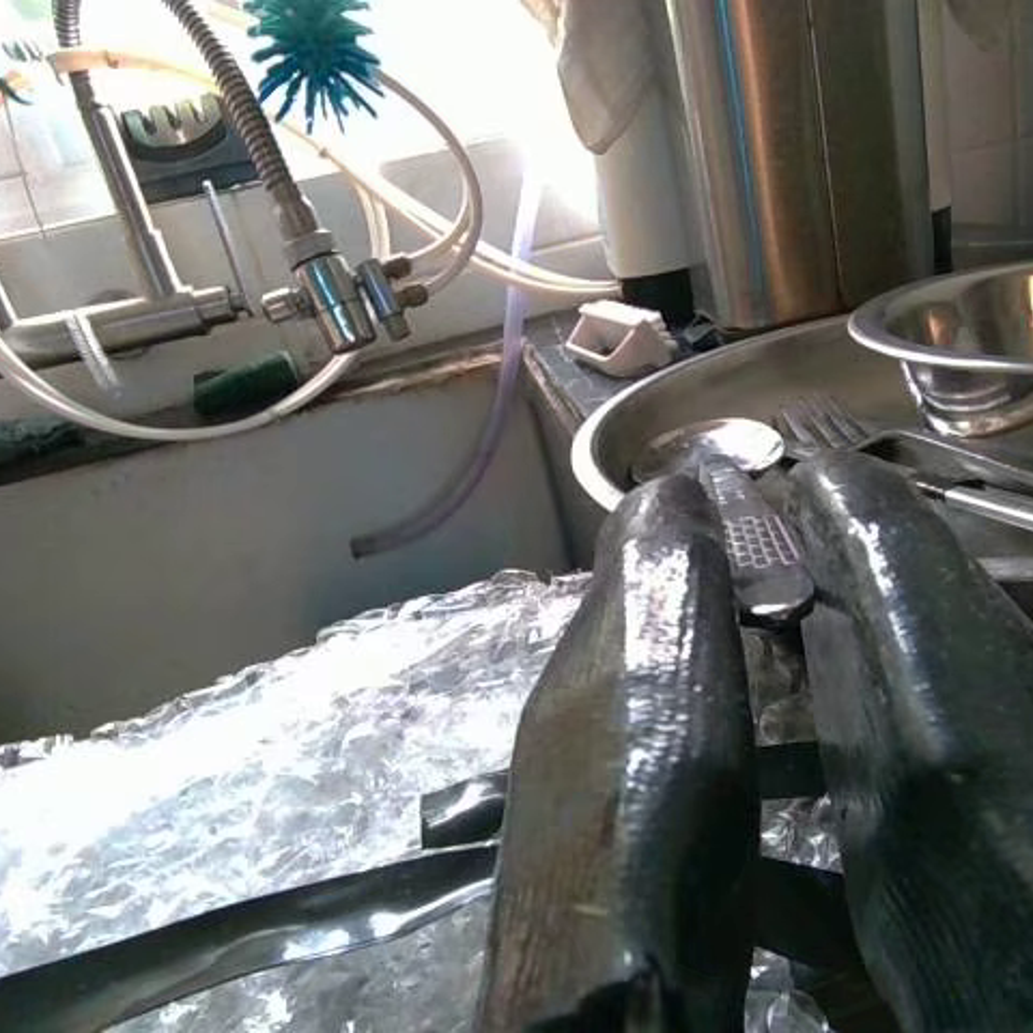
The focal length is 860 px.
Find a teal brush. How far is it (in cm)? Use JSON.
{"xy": [313, 48], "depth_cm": 37.7}
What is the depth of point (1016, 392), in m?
0.176
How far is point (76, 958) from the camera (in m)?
0.097
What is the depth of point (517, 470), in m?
0.561
